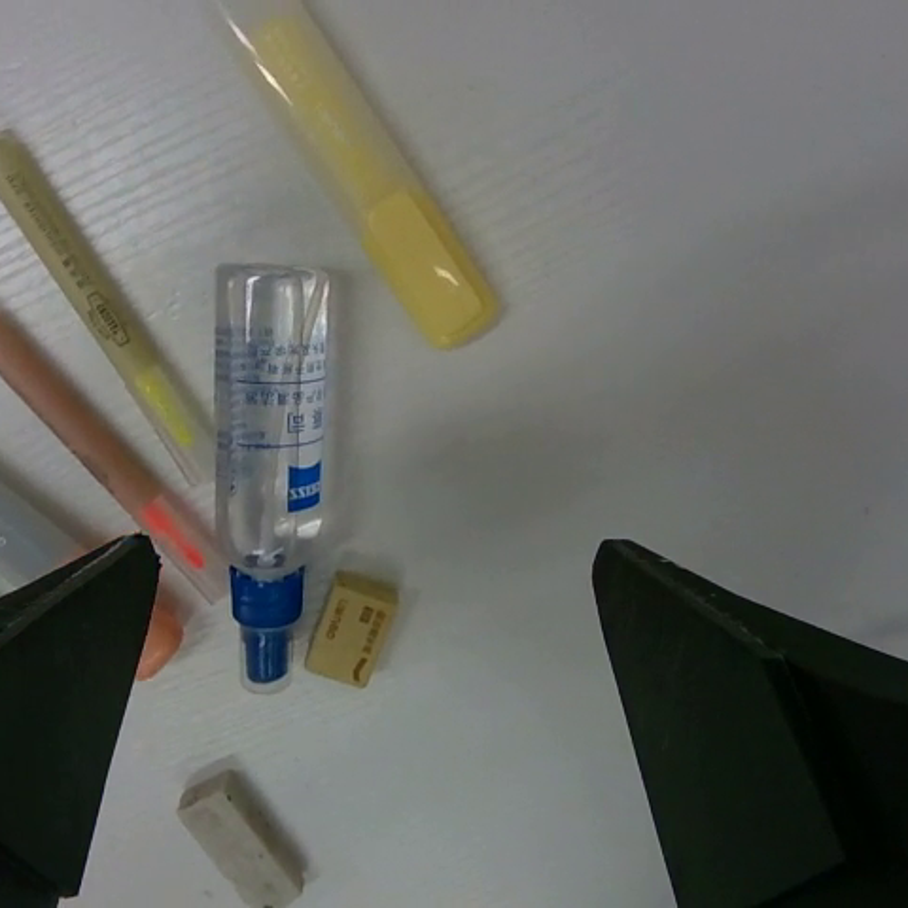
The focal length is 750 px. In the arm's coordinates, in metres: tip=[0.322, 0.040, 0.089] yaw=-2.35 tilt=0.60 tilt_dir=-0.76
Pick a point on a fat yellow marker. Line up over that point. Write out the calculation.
Fat yellow marker: pixel (303, 76)
Going straight down, the gripper lands at: (378, 447)
Offset right in the picture ≈ -0.018 m
Offset up in the picture ≈ 0.105 m
Picture right, in the arm's axes = (cos(yaw), sin(yaw)) = (cos(-2.35), sin(-2.35)) = (-0.703, -0.711)
Picture up, in the arm's axes = (-sin(yaw), cos(yaw)) = (0.711, -0.703)
Move = offset right · picture right + offset up · picture up = -0.018 · (-0.703, -0.711) + 0.105 · (0.711, -0.703) = (0.087, -0.061) m
Target = tip + move = (0.322, 0.040) + (0.087, -0.061) = (0.409, -0.021) m
Length of the move = √(0.087² + (-0.061)²) = 0.106 m
Lined up to begin with (within 0.02 m)? 0.106 ≥ 0.02, so no
